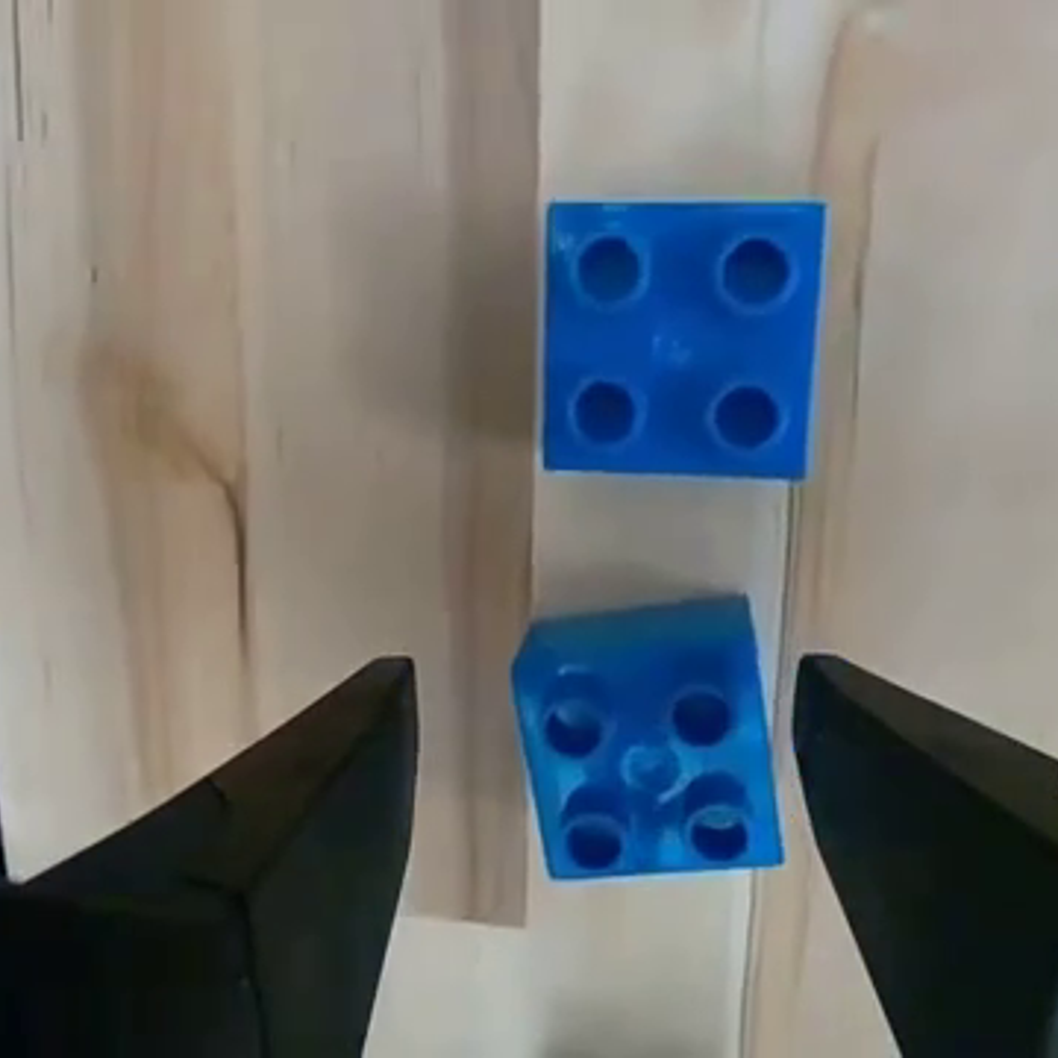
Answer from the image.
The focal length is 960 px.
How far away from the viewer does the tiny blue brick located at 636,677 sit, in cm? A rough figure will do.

12 cm

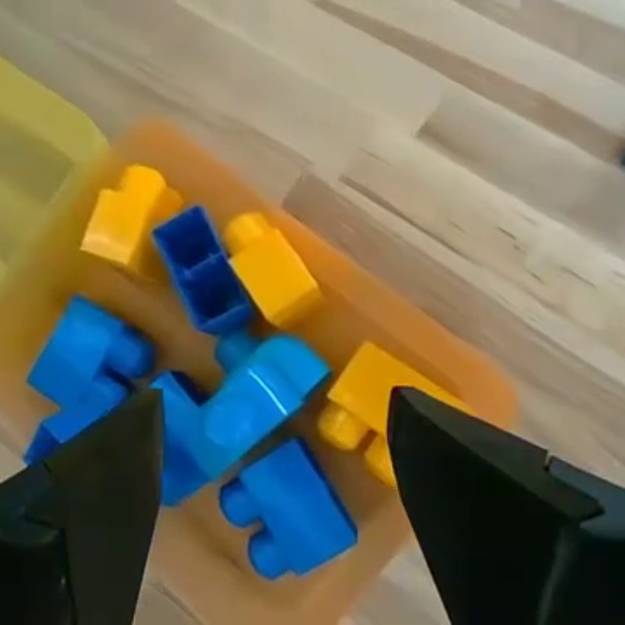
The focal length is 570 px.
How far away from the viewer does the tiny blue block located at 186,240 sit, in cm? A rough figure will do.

32 cm

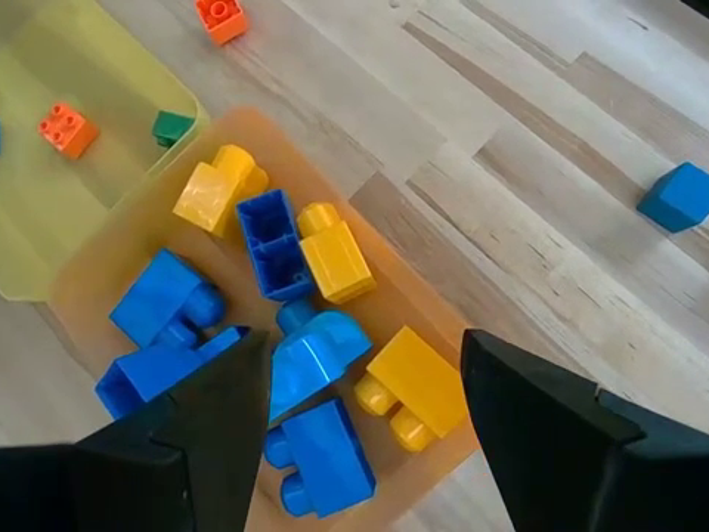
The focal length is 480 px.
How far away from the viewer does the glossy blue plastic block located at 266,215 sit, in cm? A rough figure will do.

31 cm

